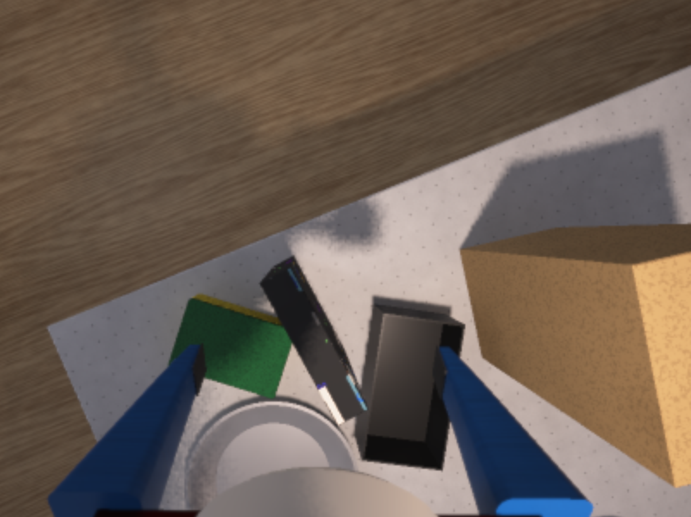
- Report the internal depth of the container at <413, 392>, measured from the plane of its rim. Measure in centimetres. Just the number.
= 5.1
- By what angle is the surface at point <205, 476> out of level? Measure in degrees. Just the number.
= 25
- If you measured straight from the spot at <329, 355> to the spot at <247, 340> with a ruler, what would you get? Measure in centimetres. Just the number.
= 13.5
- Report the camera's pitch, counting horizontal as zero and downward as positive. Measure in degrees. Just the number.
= 83
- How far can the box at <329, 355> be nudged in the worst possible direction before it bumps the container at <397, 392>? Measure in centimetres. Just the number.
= 2.2
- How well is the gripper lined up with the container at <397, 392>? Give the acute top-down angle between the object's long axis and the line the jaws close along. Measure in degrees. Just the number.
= 82
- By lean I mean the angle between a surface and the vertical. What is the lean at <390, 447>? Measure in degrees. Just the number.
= 0
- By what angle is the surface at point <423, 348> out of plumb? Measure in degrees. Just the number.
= 90
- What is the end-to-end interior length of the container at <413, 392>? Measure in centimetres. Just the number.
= 12.6
